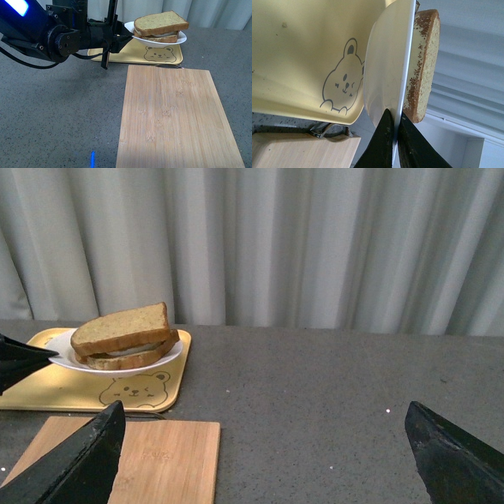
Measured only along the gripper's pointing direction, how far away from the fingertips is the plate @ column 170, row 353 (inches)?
14.4 inches
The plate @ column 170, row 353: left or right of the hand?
Left
